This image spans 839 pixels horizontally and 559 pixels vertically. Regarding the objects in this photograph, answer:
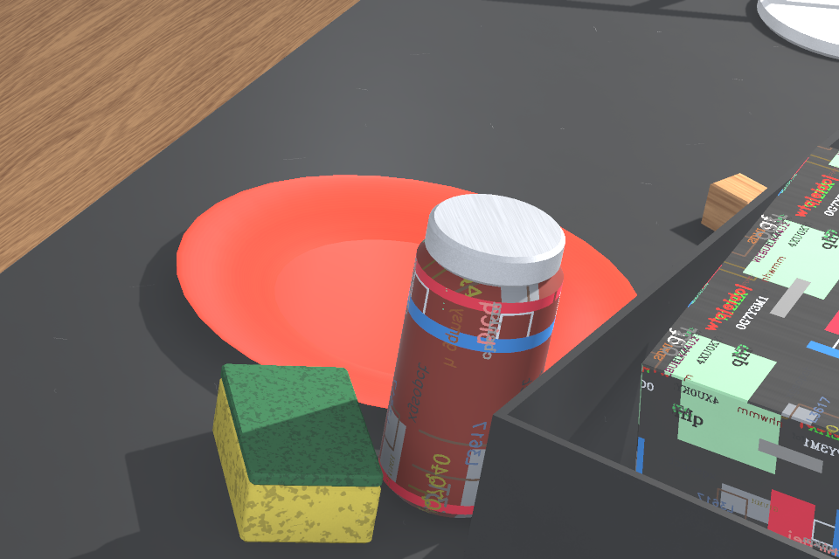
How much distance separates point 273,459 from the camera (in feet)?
3.94

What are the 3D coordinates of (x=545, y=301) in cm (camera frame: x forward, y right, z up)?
(120.2, 5.4, -1.0)

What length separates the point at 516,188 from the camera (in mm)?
1548

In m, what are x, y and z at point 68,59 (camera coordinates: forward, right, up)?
(3.070, -0.386, 0.242)

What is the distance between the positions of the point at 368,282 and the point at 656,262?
0.567 ft

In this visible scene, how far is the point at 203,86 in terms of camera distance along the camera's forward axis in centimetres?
306.5

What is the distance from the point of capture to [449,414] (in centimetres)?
121.8

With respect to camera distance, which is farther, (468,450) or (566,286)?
(566,286)

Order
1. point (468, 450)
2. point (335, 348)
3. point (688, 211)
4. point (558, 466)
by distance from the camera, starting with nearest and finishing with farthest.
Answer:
1. point (558, 466)
2. point (468, 450)
3. point (335, 348)
4. point (688, 211)

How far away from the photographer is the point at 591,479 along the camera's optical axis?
3.572 ft

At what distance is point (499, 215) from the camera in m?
1.22

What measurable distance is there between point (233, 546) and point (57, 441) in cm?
10.5

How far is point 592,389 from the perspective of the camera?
1.19 m

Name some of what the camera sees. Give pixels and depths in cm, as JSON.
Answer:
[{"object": "sponge", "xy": [296, 454], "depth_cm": 120.7}]

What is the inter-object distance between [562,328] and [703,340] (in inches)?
10.18

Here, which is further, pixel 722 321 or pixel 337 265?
pixel 337 265

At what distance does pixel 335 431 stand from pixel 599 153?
1.394 ft

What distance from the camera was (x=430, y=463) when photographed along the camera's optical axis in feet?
4.04
